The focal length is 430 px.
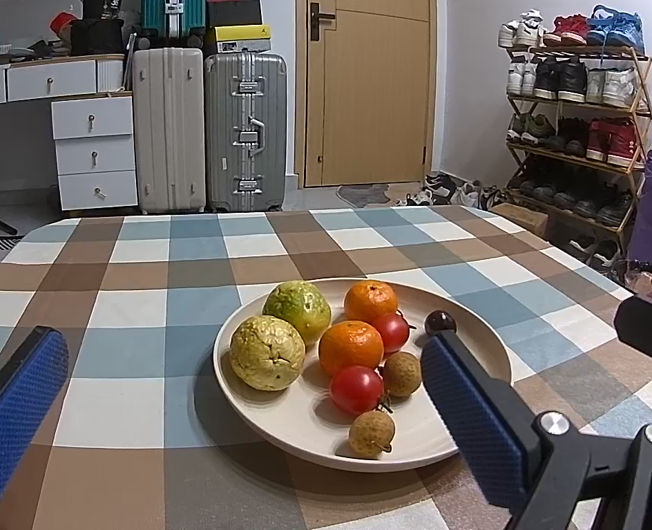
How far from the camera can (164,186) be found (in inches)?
79.08

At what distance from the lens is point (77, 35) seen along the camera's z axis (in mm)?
1684

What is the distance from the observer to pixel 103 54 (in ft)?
5.56

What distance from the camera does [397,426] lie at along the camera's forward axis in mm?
309

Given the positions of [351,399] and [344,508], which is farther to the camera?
[351,399]

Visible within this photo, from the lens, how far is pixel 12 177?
7.431 ft

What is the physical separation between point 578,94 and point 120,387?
2186 millimetres

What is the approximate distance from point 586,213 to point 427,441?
201.3 centimetres

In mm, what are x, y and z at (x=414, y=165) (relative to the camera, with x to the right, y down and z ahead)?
(775, -829, 3541)

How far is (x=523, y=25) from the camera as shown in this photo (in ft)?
6.27

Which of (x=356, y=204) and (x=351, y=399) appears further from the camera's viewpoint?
(x=356, y=204)

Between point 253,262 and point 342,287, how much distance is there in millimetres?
160

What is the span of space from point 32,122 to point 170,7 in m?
1.30

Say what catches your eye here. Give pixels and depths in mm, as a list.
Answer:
- cream plate (492, 349): 371 mm

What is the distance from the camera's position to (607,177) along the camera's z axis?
6.109ft

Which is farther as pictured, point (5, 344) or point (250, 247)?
point (250, 247)

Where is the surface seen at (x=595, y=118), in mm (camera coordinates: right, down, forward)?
(1403, -656, 1742)

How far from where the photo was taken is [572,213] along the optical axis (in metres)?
1.92
